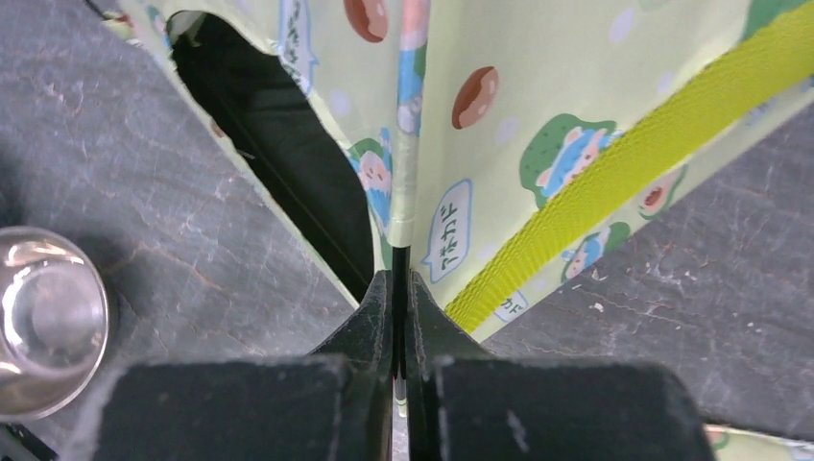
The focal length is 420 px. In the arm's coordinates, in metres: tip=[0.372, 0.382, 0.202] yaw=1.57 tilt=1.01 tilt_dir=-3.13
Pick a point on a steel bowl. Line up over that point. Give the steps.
Steel bowl: pixel (55, 307)
Going straight down, the gripper lands at: (405, 281)
Gap right in the picture ≈ -0.288 m
Gap up in the picture ≈ -0.020 m
Picture right, in the arm's axes = (cos(yaw), sin(yaw)) = (cos(1.57), sin(1.57)) = (0.001, 1.000)
Picture up, in the arm's axes = (-sin(yaw), cos(yaw)) = (-1.000, 0.001)
Move = gap right × picture right + gap up × picture up = -0.288 × (0.001, 1.000) + (-0.020) × (-1.000, 0.001) = (0.020, -0.288) m
Goal = tip + move = (0.372, 0.382) + (0.020, -0.288) = (0.392, 0.094) m
Length of the move = √(0.020² + (-0.288)²) = 0.289 m
Lined up before moving (within 0.02 m)? 0.289 ≥ 0.02, so no
